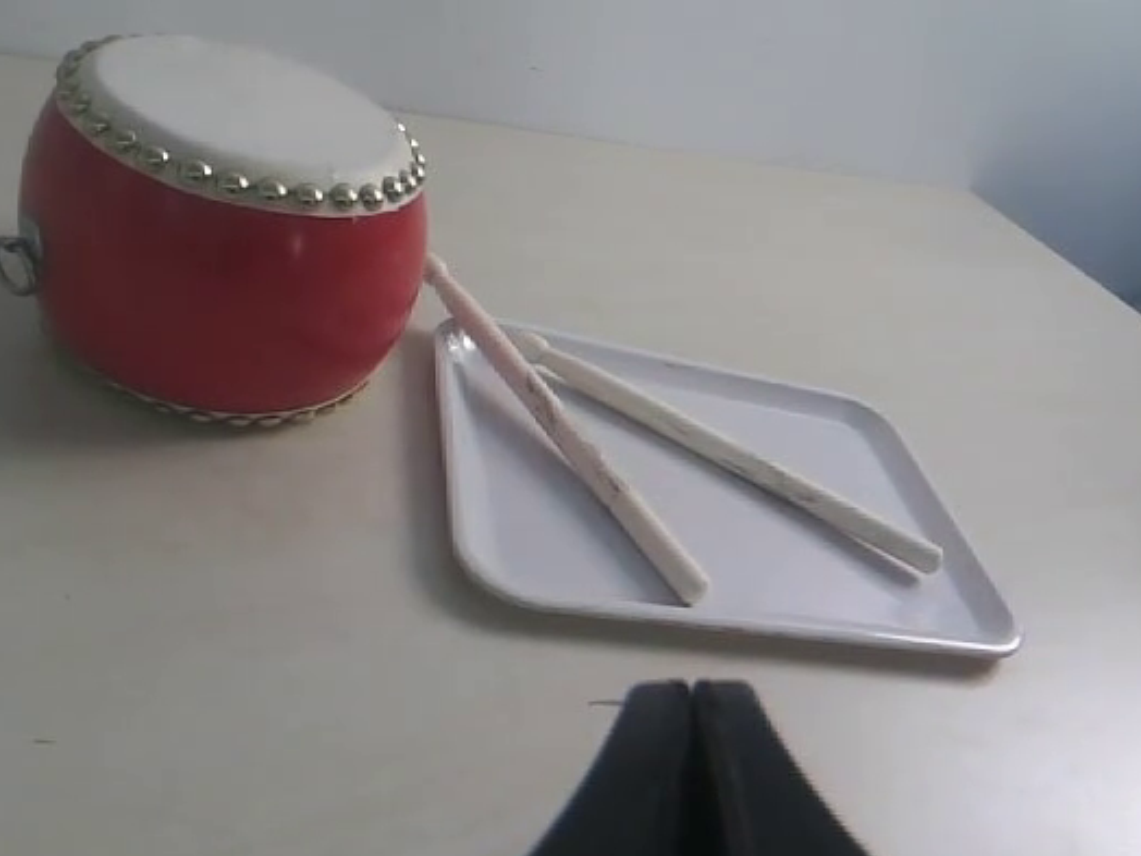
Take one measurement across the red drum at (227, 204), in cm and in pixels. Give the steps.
True size ≈ 14.2 cm
Opposite edges: (154, 403), (281, 60)
Apparent size = √((281 − 154)² + (403 − 60)²) = 366 px
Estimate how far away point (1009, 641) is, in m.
0.476
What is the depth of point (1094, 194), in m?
1.255
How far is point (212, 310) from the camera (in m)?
0.363
